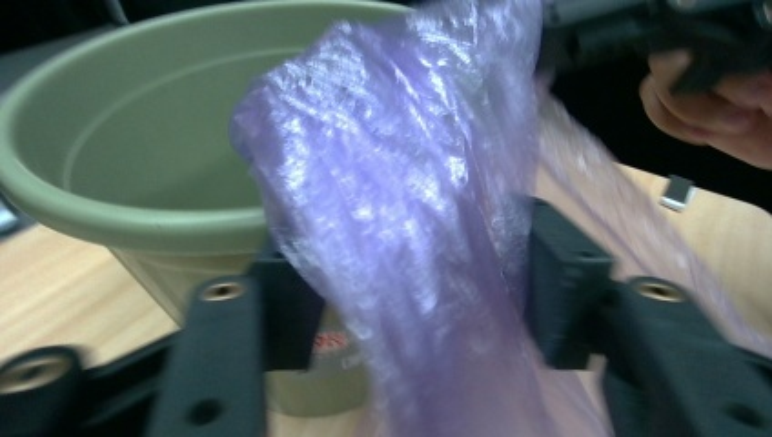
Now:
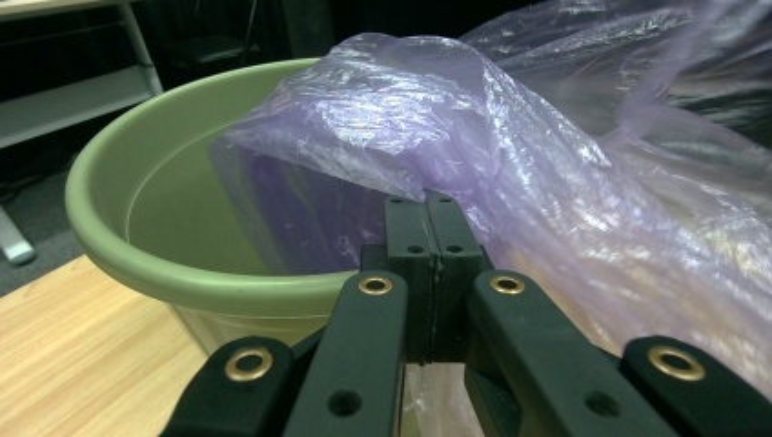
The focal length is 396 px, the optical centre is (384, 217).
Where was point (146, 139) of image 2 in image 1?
[89, 85]
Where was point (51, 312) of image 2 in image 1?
[21, 273]
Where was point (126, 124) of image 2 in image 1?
[63, 67]
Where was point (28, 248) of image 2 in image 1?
[10, 217]
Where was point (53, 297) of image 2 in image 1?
[22, 259]
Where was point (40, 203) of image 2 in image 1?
hidden
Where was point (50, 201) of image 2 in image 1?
hidden
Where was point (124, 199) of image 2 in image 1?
[65, 147]
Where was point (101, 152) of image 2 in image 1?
[31, 94]
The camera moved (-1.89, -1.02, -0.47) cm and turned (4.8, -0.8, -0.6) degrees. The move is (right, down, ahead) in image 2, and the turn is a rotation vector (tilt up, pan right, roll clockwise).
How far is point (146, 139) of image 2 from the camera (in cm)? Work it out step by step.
In image 1: (89, 85)
Lens distortion: small
With the camera's turn undone = (89, 85) rotated by (-4.8, 0.8, 0.6) degrees = (106, 119)
Shift in x = 106 - 146 = -40 px
Pixels from centre = 106 - 384 = -278 px
Depth = (focal length * move right - pixels from centre * move ahead) / shift = (396 * (-1.89) - (-278) * (-0.47)) / (-40) = (-748.44 - 130.66) / (-40) = -879.1 / (-40) = 22.0 cm
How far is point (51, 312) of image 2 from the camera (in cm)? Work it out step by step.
In image 1: (21, 273)
Lens distortion: small
With the camera's turn undone = (21, 273) rotated by (-4.8, 0.8, 0.6) degrees = (25, 303)
Shift in x = 25 - 51 = -26 px
Pixels from centre = 25 - 384 = -359 px
Depth = (focal length * move right - pixels from centre * move ahead) / shift = (396 * (-1.89) - (-359) * (-0.47)) / (-26) = (-748.44 - 168.73) / (-26) = -917.17 / (-26) = 35.3 cm
